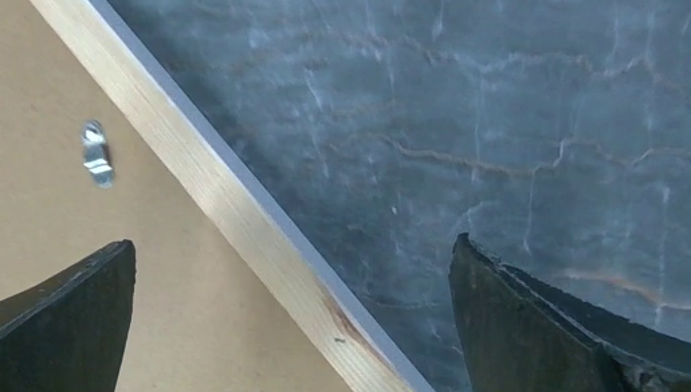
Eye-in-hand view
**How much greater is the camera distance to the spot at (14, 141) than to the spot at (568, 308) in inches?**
About 4.0 in further away.

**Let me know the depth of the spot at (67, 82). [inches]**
Estimated at 7.8 in.

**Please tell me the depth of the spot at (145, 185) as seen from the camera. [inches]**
Somewhere near 7.8 in.

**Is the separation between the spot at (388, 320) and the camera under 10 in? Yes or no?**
Yes.

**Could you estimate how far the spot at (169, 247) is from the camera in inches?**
Estimated at 7.8 in.

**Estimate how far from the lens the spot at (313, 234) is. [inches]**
It's roughly 7.7 in from the lens.

